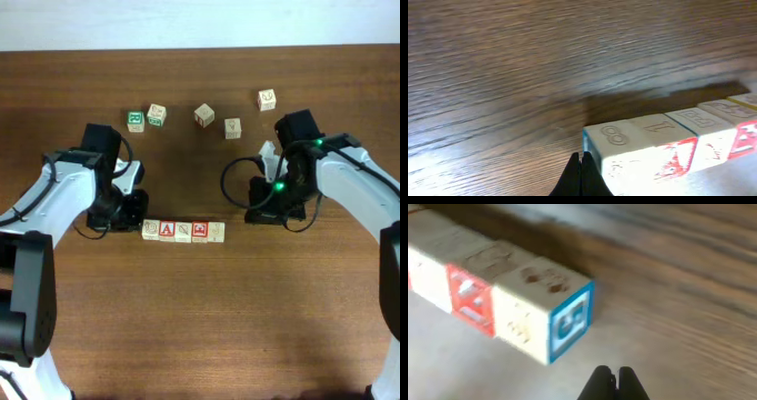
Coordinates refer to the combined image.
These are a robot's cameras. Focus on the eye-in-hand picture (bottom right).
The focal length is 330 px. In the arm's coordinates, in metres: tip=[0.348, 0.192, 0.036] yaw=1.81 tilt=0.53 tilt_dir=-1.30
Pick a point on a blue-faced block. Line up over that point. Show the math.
Blue-faced block: at (556, 315)
Where the gripper would land: (670, 308)
Error right in the picture ≈ -0.037 m
Error up in the picture ≈ -0.001 m
Picture right, in the arm's axes = (cos(yaw), sin(yaw)) = (cos(1.81), sin(1.81)) = (-0.237, 0.972)
Picture up, in the arm's axes = (-sin(yaw), cos(yaw)) = (-0.972, -0.237)
Move = error right * picture right + error up * picture up = -0.037 * (-0.237, 0.972) + (-0.001) * (-0.972, -0.237) = (0.010, -0.036) m
Target = tip + move = (0.348, 0.192) + (0.010, -0.036) = (0.358, 0.156) m
Length of the move = sqrt(0.010^2 + (-0.036)^2) = 0.037 m
Lined up to begin with (within 0.02 m)? 0.037 >= 0.02, so no
